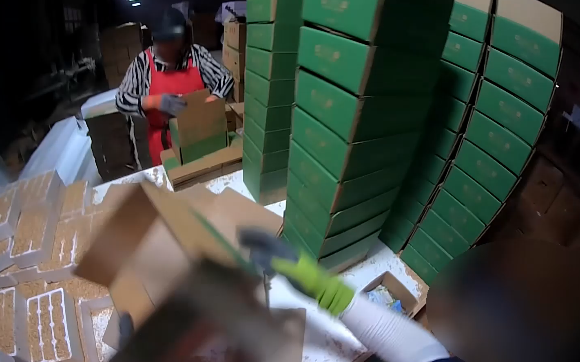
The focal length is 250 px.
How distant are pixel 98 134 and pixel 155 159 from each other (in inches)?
45.22

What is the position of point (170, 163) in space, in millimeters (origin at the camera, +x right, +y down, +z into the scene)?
(-605, -90, 1168)

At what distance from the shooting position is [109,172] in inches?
78.97

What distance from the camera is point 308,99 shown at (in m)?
0.497

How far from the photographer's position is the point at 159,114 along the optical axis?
1.108m

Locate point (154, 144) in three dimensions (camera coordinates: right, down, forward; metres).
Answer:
(-0.719, -0.198, 1.180)

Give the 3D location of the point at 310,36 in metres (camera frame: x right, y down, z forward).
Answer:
(0.045, -0.283, 0.430)

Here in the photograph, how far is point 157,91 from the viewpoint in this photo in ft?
3.316

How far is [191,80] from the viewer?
1.076 m

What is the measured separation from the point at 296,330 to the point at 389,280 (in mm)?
315

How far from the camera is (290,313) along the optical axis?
64.7 cm

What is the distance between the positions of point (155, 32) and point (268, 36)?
1.868ft

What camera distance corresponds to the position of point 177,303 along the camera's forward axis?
0.819 ft

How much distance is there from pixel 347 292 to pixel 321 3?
1.571 ft

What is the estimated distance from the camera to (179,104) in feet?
3.318

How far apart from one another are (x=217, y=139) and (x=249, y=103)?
0.332 metres

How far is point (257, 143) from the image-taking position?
0.888 meters

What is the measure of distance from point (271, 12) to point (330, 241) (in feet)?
2.113
